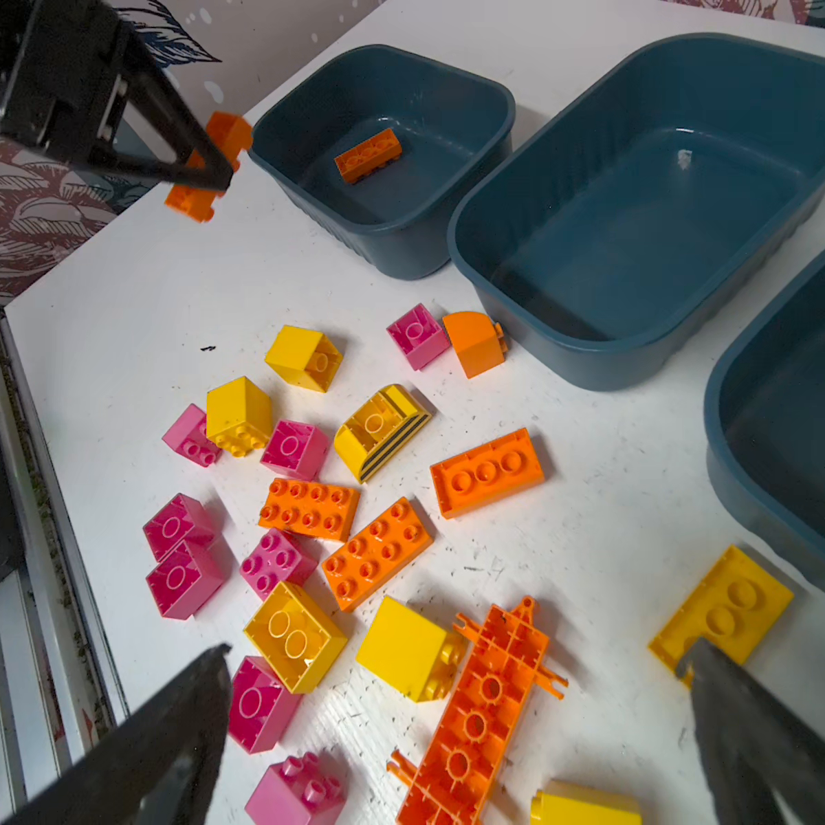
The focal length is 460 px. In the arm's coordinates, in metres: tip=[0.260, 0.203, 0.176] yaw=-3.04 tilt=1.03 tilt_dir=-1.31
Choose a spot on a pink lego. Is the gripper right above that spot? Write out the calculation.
Pink lego: pixel (296, 797)
Going straight down, the gripper lands at: (538, 687)
Offset right in the picture: about -0.113 m
Offset up in the picture: about -0.040 m
Picture right, in the arm's axes = (cos(yaw), sin(yaw)) = (cos(-3.04), sin(-3.04)) = (-0.995, -0.101)
Picture up, in the arm's axes = (-sin(yaw), cos(yaw)) = (0.101, -0.995)
Move = offset right * picture right + offset up * picture up = -0.113 * (-0.995, -0.101) + (-0.040) * (0.101, -0.995) = (0.108, 0.051) m
Target = tip + move = (0.260, 0.203) + (0.108, 0.051) = (0.368, 0.254) m
Distance to move = sqrt(0.108^2 + 0.051^2) = 0.119 m
Lined up (within 0.02 m)? 0.119 >= 0.02, so no
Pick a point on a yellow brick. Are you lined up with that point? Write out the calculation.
Yellow brick: pixel (306, 356)
Going straight down, the gripper lands at: (538, 687)
Offset right in the picture: about -0.149 m
Offset up in the picture: about 0.196 m
Picture right, in the arm's axes = (cos(yaw), sin(yaw)) = (cos(-3.04), sin(-3.04)) = (-0.995, -0.101)
Picture up, in the arm's axes = (-sin(yaw), cos(yaw)) = (0.101, -0.995)
Move = offset right * picture right + offset up * picture up = -0.149 * (-0.995, -0.101) + 0.196 * (0.101, -0.995) = (0.168, -0.180) m
Target = tip + move = (0.260, 0.203) + (0.168, -0.180) = (0.428, 0.023) m
Distance to move = sqrt(0.168^2 + (-0.180)^2) = 0.246 m
Lined up (within 0.02 m)? 0.246 >= 0.02, so no
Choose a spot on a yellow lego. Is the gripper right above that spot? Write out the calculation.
Yellow lego: pixel (292, 631)
Going straight down, the gripper lands at: (538, 687)
Offset right in the picture: about -0.134 m
Offset up in the picture: about 0.027 m
Picture right, in the arm's axes = (cos(yaw), sin(yaw)) = (cos(-3.04), sin(-3.04)) = (-0.995, -0.101)
Picture up, in the arm's axes = (-sin(yaw), cos(yaw)) = (0.101, -0.995)
Move = offset right * picture right + offset up * picture up = -0.134 * (-0.995, -0.101) + 0.027 * (0.101, -0.995) = (0.136, -0.013) m
Target = tip + move = (0.260, 0.203) + (0.136, -0.013) = (0.396, 0.190) m
Distance to move = sqrt(0.136^2 + (-0.013)^2) = 0.137 m
Lined up (within 0.02 m)? 0.137 >= 0.02, so no
